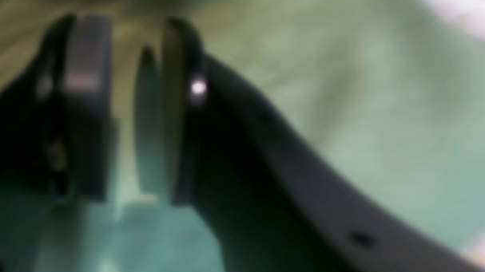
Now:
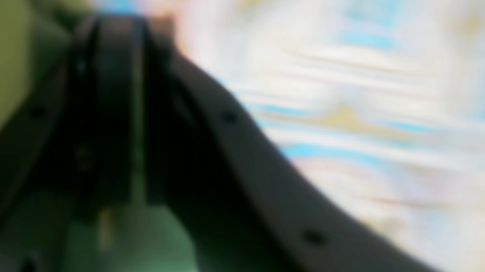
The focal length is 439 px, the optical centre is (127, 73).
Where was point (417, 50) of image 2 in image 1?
out of view
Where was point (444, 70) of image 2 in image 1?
out of view
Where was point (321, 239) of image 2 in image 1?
on the gripper
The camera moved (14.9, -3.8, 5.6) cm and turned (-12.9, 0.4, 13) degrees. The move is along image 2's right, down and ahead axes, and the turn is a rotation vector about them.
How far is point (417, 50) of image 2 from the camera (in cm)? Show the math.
In image 1: out of view, so can't triangulate
Depth ≈ 13.6 cm
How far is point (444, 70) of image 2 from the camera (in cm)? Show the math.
In image 1: out of view, so can't triangulate
Depth ≈ 13.7 cm
